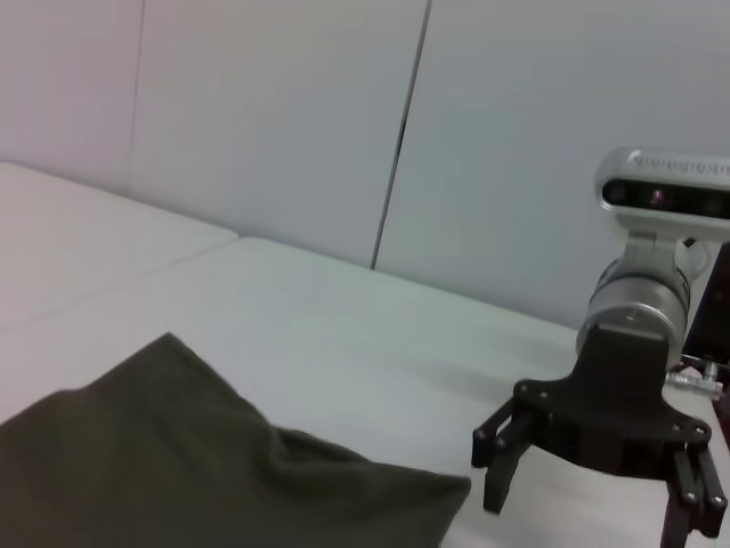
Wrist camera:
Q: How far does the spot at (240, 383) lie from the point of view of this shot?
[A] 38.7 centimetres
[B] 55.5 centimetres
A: B
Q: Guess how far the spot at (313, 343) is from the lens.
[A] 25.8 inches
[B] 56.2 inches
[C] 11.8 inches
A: A
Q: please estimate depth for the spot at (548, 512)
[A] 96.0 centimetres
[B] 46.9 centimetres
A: B
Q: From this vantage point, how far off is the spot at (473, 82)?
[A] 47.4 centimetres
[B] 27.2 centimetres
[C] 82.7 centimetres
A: C
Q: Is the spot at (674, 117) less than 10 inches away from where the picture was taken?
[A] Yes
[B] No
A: B
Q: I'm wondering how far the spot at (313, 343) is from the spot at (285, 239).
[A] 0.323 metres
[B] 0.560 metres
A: A
